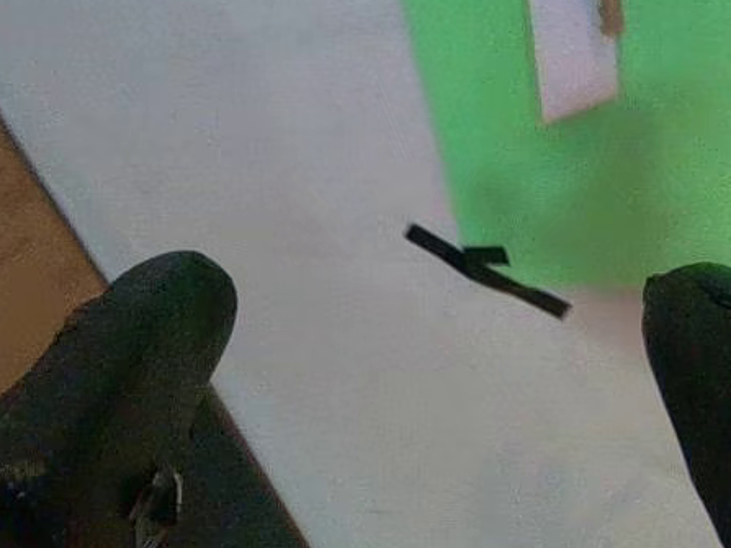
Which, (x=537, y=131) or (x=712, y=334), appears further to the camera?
(x=537, y=131)

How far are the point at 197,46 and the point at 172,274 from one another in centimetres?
37.7

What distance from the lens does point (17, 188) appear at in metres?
0.506

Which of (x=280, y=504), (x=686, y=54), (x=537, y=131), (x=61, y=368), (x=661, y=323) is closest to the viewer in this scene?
(x=61, y=368)

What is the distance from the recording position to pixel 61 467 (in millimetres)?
60

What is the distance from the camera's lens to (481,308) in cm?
48.9

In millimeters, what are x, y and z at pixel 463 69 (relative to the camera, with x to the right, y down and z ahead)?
(56, -116, 368)

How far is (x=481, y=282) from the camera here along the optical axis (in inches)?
18.64

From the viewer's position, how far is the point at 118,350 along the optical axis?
0.073m

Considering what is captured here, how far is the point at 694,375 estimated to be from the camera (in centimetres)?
8.4

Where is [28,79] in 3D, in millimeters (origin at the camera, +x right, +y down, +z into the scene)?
(-256, -148, 500)

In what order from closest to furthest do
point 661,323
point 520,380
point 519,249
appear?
point 661,323, point 519,249, point 520,380

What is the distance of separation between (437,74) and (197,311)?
1.045ft

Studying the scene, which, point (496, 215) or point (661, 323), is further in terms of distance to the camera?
point (496, 215)

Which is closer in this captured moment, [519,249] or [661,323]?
[661,323]

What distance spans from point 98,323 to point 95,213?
540mm

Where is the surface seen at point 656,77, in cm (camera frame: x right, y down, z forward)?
(15.0, -10.1, 33.1)

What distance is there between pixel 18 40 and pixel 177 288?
1.588 ft

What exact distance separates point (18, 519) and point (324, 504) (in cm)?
80.2

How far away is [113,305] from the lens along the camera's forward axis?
83 mm

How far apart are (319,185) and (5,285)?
250 millimetres

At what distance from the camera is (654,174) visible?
1.205ft

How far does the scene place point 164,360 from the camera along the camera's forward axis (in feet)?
0.252
